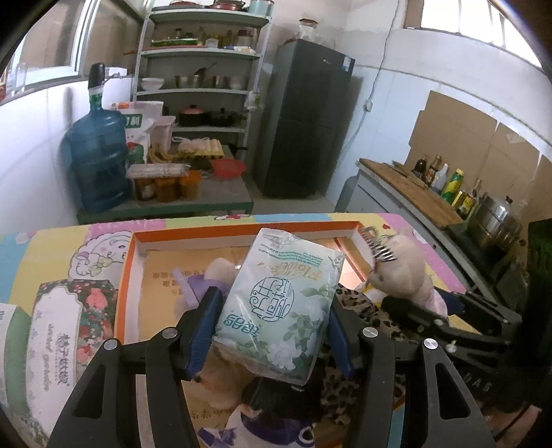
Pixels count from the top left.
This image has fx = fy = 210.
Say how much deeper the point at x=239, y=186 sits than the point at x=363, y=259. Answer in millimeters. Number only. 694
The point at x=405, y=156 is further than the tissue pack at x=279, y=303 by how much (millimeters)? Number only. 1163
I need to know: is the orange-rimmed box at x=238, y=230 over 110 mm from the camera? Yep
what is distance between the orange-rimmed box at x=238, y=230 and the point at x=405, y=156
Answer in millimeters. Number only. 1550
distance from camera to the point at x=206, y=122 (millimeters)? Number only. 1570
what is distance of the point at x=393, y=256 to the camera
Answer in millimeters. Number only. 114
